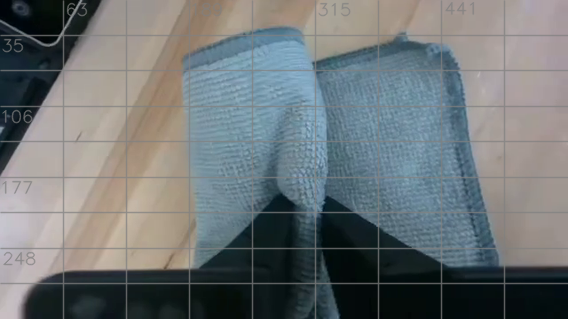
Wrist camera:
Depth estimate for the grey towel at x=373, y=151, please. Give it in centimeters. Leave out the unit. 11.4
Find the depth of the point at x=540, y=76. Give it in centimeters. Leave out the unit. 11.1
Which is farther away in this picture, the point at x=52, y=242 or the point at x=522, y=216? point at x=52, y=242
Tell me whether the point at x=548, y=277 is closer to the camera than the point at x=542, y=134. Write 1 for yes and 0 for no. 1
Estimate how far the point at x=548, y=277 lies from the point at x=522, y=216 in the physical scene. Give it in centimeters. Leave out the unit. 8.7
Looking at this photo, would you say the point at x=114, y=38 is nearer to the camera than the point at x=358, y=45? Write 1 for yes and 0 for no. 0
